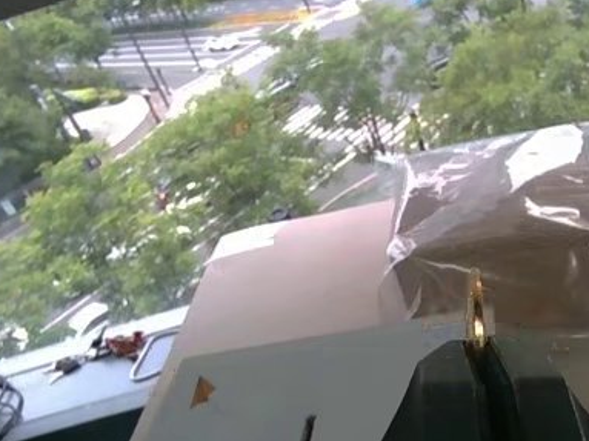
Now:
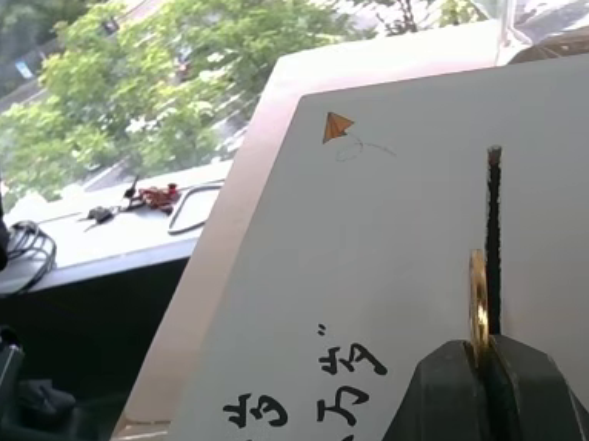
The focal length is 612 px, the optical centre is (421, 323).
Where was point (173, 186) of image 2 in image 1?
[138, 334]
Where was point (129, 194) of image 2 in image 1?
[96, 344]
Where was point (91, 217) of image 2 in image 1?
[58, 368]
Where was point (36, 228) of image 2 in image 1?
[3, 382]
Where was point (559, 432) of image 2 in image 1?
on the gripper
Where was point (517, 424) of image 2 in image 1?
on the gripper
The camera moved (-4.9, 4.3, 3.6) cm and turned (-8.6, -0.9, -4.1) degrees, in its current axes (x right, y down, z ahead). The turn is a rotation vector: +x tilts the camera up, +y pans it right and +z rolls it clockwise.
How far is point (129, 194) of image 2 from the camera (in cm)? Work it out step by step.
Same point in image 1: (96, 344)
Lens distortion: small
With the camera's turn undone = (96, 344) rotated by (8.6, 0.9, 4.1) degrees = (108, 229)
Disparity in y = 229 - 194 = 35 px
Pixels from centre = 229 - 323 = -94 px
Depth = (focal length * move down - pixels from centre * move ahead) / disparity = (612 * 4.3 - (-94) * 3.6) / 35 = (2631.6 - (-338.4)) / 35 = 2970 / 35 = 84.9 cm
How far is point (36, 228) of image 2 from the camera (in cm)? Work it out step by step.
Same point in image 1: (3, 382)
Lens distortion: too large to triangulate
Depth by eye ≈ 82.6 cm
